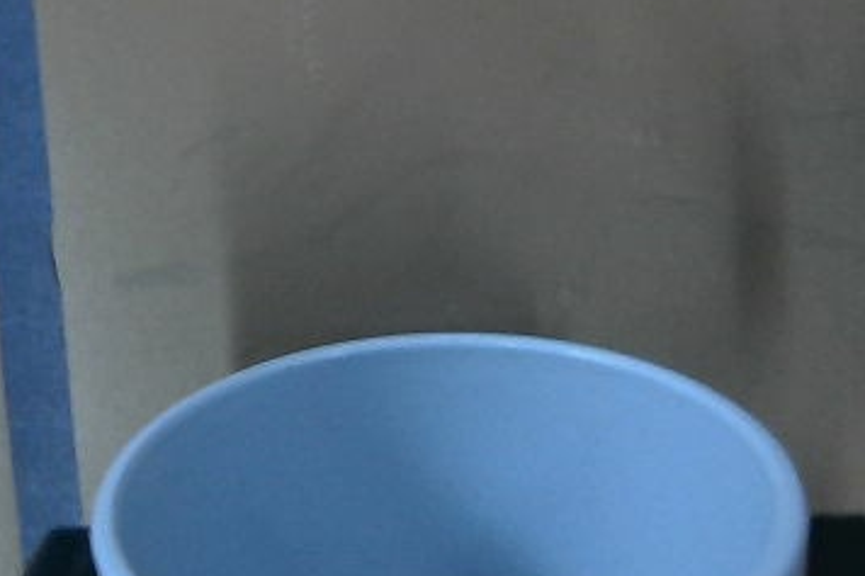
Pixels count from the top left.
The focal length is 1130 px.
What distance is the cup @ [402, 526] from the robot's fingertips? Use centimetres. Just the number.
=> 0.8
